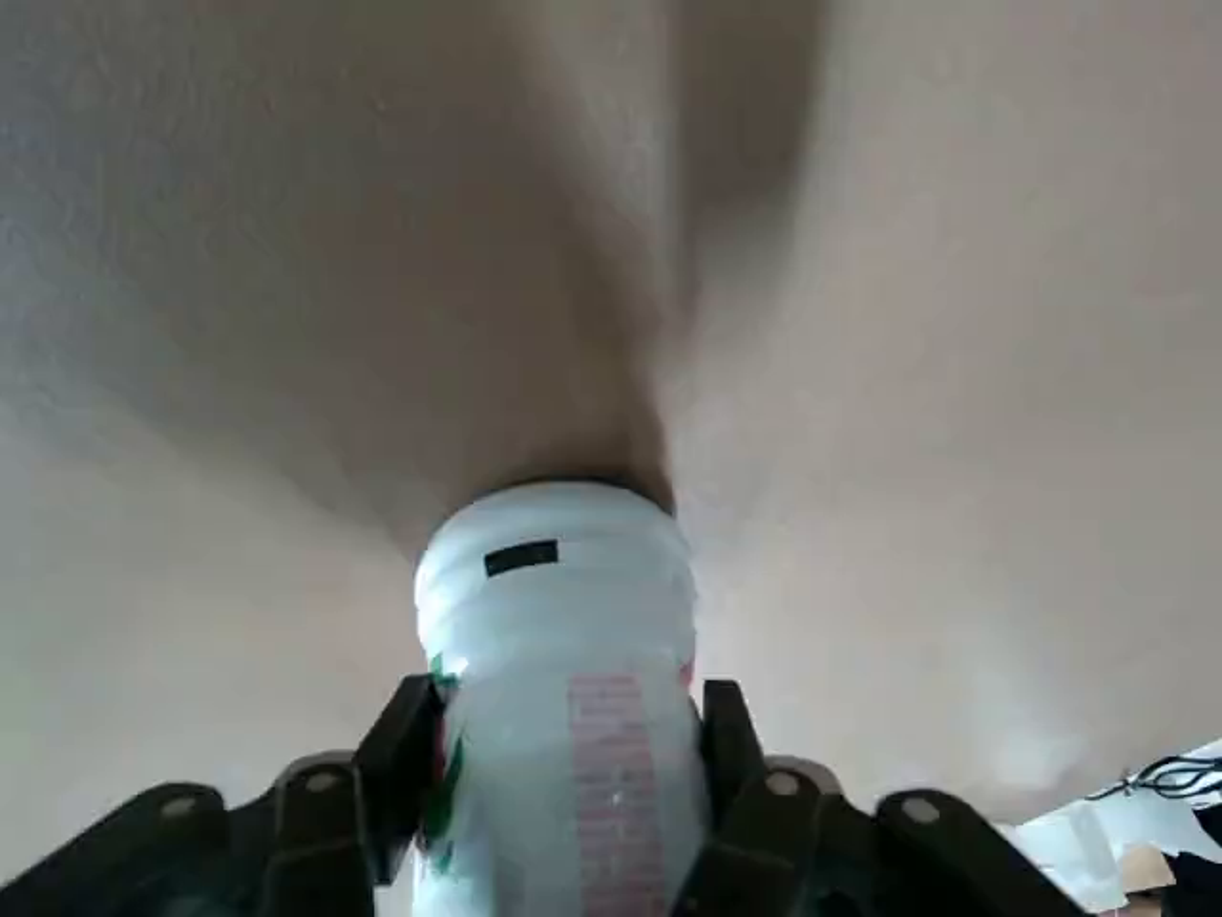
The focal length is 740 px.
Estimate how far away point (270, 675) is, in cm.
21.1
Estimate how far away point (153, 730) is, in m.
0.233
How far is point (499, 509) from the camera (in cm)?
14.9
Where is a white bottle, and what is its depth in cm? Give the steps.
Position in the image: (554, 591)
Endpoints: (451, 699), (688, 699)
Size in the image = 688 - 451 = 237 px
Actual size ~ 4.3 cm
Distance from the camera = focal length * actual size / size in the image = 740 * 4.3 / 237 = 13.4 cm
